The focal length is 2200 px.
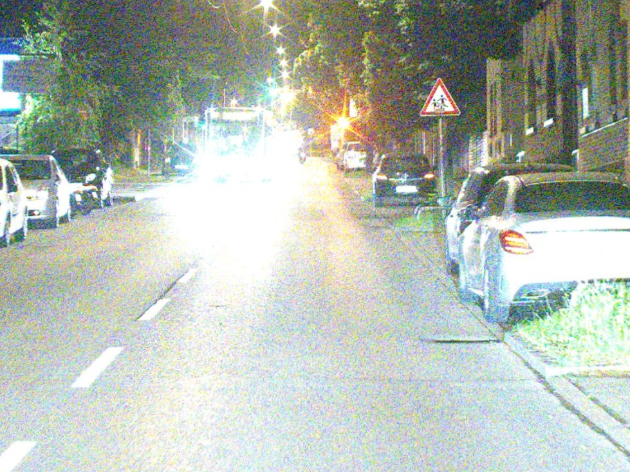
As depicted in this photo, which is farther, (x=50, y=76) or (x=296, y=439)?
(x=50, y=76)

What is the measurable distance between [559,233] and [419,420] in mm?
7494

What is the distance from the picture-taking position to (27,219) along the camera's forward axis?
122ft

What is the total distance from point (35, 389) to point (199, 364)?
6.99 ft

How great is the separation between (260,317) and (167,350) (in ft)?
13.0

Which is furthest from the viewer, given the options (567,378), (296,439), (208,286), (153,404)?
(208,286)

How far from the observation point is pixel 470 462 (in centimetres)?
1155

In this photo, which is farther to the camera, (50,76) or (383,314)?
(50,76)

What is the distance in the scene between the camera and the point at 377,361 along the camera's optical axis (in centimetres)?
1750

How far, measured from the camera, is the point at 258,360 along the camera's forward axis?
683 inches

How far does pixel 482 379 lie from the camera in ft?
52.9

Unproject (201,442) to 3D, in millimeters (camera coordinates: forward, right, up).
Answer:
(12328, -633, -1144)

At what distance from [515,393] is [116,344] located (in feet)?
14.7

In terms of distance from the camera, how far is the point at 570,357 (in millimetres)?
16475

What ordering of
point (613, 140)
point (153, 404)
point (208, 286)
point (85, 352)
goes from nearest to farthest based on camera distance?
point (153, 404) → point (85, 352) → point (208, 286) → point (613, 140)

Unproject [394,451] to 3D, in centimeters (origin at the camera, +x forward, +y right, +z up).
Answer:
(1189, 43, -115)

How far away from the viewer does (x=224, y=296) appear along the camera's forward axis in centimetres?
2476

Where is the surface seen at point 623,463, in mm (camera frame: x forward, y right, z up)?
(11598, 1622, -1188)

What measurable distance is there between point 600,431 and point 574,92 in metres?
41.5

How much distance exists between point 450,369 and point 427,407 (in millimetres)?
2679

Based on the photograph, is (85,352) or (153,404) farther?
(85,352)

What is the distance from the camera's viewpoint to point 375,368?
55.3 ft

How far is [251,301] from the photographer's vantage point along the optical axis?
24.1 meters
